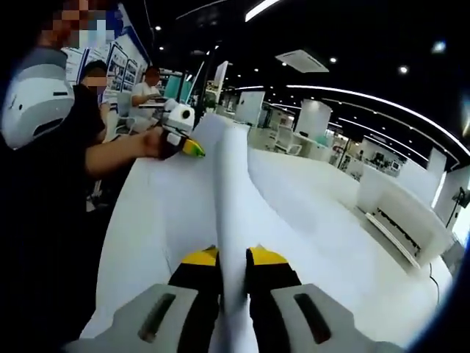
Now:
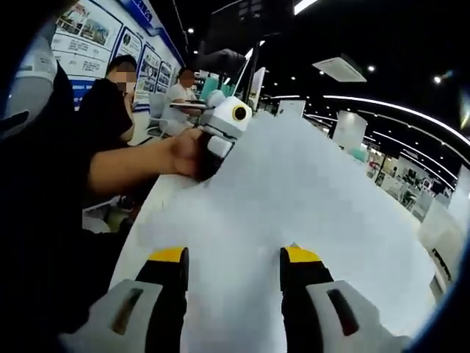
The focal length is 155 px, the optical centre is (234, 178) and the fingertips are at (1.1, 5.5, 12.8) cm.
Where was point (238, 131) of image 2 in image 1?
[187, 125]
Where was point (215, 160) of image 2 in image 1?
[173, 147]
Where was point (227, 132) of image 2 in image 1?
[179, 128]
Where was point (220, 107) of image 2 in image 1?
[173, 112]
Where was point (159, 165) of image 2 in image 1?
[136, 151]
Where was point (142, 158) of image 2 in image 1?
[124, 148]
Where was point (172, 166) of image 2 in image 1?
[145, 152]
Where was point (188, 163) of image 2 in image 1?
[155, 149]
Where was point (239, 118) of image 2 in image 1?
[185, 118]
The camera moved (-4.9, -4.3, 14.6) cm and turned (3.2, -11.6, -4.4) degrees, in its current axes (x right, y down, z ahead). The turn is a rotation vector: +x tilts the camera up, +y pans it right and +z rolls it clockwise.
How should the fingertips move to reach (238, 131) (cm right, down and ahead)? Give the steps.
Same point in image 1: (187, 125)
Lens distortion: too large to triangulate
Estimated depth ≈ 24.4 cm
Right of the camera ≈ 0.6 cm
Down from the camera ≈ -7.7 cm
From the fingertips = (right, down, depth) - fingertips = (0.6, -7.7, 24.4) - (1.1, 5.5, 12.8) = (-0.5, -13.2, 11.6) cm
Between the fingers? no
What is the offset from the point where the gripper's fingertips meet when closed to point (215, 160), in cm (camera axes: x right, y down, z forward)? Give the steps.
Same point in image 1: (173, 147)
Lens distortion: small
With the camera's turn undone = (173, 147) rotated by (-3.2, 11.6, 4.4) degrees = (209, 154)
Parallax in x = 209 - 215 = -6 px, too small to triangulate
Estimated depth ≈ 26.7 cm
Right of the camera = (x - centre x) × depth / focal length = (215 - 234) × 26.7 / 155 = -3.3 cm
Down from the camera = (y - centre y) × depth / focal length = (160 - 178) × 26.7 / 155 = -3.1 cm
From the fingertips = (right, down, depth) - fingertips = (-3.3, -3.1, 26.7) - (1.1, 5.5, 12.8) = (-4.4, -8.6, 13.9) cm
Between the fingers? no
